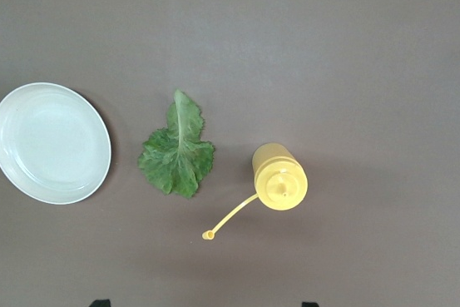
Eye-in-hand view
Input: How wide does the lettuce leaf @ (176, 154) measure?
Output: 11.1 centimeters
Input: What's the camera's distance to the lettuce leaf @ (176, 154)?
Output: 52.3 centimeters
